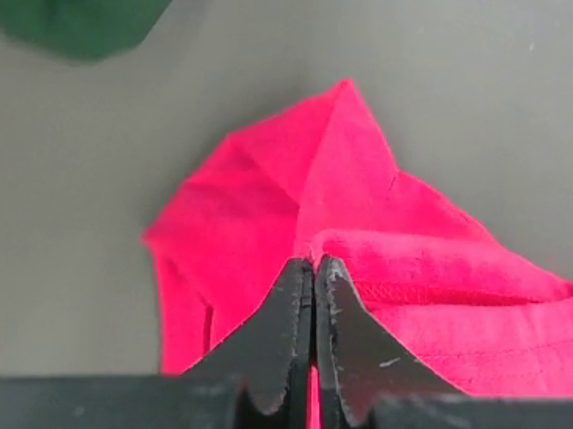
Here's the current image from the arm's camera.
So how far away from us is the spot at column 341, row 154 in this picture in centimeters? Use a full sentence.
In camera coordinates, the spot at column 341, row 154 has a depth of 30.4 cm.
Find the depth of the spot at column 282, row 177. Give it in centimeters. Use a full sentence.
Along the camera's viewing axis, the spot at column 282, row 177 is 29.7 cm out.
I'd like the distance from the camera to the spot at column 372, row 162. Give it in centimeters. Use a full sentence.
From where the picture was taken, the spot at column 372, row 162 is about 30.9 cm away.
